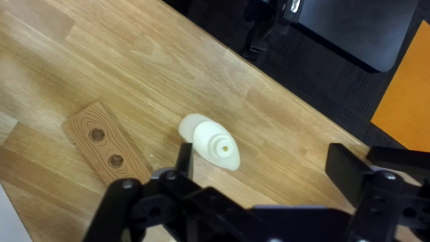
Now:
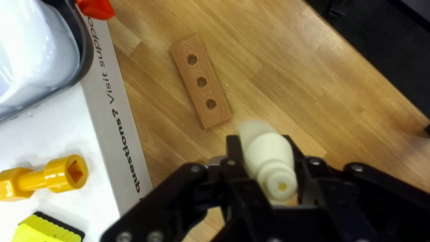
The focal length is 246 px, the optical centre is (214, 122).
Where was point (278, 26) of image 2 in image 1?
[199, 76]
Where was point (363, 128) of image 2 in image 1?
[312, 170]
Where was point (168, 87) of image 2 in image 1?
[71, 174]
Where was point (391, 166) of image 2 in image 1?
[346, 202]
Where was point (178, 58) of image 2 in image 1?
[77, 136]
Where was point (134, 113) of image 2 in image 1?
[25, 221]
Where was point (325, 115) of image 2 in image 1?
[270, 165]
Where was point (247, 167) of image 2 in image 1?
moved
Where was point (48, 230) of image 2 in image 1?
out of view
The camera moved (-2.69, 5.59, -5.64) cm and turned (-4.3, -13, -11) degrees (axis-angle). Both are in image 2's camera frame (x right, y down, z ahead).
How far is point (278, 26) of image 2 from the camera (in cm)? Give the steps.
Same point in image 1: (199, 76)
Lens distortion: small
Without the rotation = (199, 76) rotated by (4.3, 13, 11) degrees = (266, 59)
Shift in y = 59 - 26 = 33 px
Pixels from centre = 59 - 122 = -63 px
Depth = (focal length × move down - pixels from centre × move ahead) / shift = (246 × 5.59 - (-63) × (-5.64)) / 33 = (1375.14 - 355.32) / 33 = 1019.82 / 33 = 30.9 cm
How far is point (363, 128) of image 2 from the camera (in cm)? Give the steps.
Same point in image 1: (312, 170)
Lens distortion: small
Without the rotation = (312, 170) rotated by (4.3, 13, 11) degrees = (371, 181)
Shift in y = 181 - 128 = 53 px
Pixels from centre = 181 - 122 = 59 px
Depth = (focal length × move down - pixels from centre × move ahead) / shift = (246 × 5.59 - 59 × (-5.64)) / 53 = (1375.14 - (-332.76)) / 53 = 1707.9 / 53 = 32.2 cm
